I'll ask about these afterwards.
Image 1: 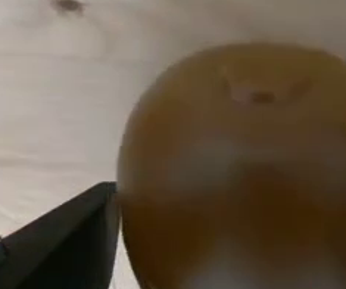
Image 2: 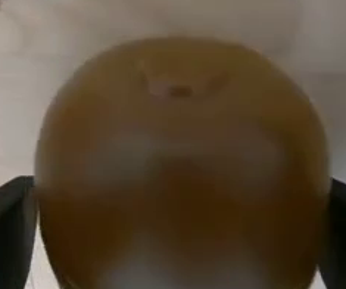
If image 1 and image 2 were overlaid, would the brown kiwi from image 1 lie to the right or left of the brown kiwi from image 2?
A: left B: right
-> B: right
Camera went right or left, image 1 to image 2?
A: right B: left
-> A: right
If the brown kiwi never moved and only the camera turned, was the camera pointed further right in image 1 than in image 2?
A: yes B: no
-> B: no
